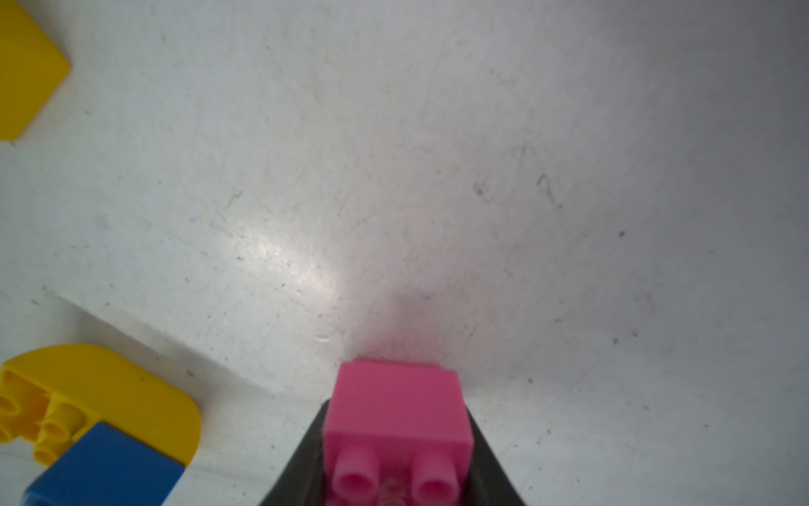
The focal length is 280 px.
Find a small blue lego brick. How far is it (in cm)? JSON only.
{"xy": [108, 471], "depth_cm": 8.7}
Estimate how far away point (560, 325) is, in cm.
9.2
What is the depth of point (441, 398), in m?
0.073
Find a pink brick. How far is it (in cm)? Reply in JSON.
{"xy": [397, 431], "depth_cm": 6.5}
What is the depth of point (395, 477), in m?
0.068
